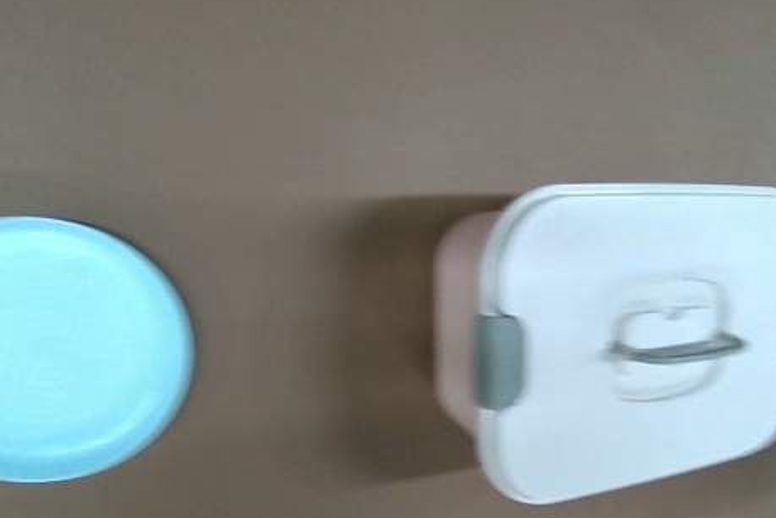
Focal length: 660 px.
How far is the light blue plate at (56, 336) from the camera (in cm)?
46.9
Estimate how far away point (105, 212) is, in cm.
46.1
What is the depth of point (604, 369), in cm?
49.3
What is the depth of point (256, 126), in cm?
49.4
